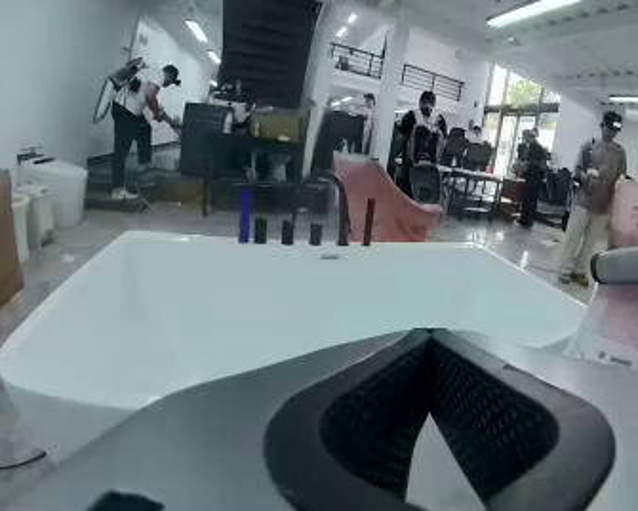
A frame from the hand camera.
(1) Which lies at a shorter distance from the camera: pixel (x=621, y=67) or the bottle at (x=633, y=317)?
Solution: the bottle at (x=633, y=317)
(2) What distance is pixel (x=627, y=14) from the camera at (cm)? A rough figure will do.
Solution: 101 cm
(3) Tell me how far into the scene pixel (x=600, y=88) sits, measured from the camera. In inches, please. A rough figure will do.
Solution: 101 in
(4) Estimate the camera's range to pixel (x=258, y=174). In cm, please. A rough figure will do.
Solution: 354 cm
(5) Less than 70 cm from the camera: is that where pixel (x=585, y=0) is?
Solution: no
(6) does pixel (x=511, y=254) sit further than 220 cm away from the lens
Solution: yes
